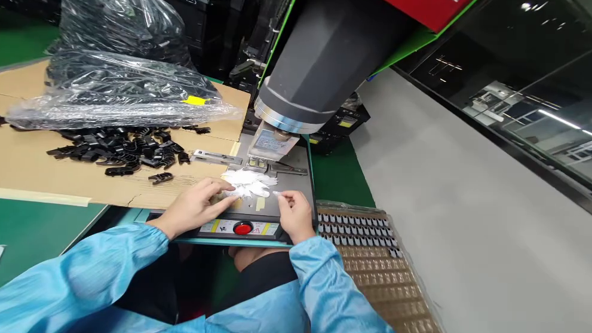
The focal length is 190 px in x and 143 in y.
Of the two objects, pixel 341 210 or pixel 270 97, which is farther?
pixel 341 210

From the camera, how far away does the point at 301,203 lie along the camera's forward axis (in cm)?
44.8

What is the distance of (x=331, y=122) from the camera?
5.377 ft

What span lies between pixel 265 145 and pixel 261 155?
5.6 cm

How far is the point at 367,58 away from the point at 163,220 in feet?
1.538

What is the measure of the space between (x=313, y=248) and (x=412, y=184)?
1703mm

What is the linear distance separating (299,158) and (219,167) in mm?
292

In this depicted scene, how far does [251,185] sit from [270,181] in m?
0.061

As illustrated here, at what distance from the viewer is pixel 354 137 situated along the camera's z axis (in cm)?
266.4

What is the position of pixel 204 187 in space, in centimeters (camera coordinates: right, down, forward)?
(-17.5, 5.2, 37.7)

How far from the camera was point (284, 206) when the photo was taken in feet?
1.468

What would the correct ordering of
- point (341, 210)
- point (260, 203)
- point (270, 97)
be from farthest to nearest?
point (341, 210) > point (260, 203) > point (270, 97)

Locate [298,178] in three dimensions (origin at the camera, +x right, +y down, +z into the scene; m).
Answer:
(0.007, 0.052, 0.615)

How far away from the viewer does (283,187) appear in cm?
56.5

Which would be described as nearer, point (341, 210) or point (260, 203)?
point (260, 203)

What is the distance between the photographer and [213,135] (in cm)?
62.6

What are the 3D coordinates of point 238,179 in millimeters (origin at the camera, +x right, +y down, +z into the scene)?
(-149, 44, 508)

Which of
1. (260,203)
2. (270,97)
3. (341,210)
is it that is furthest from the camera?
(341,210)

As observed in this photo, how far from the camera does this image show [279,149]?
436 mm

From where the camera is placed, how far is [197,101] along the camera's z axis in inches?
21.61

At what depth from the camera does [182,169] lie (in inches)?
18.96

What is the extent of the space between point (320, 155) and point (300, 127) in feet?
5.462
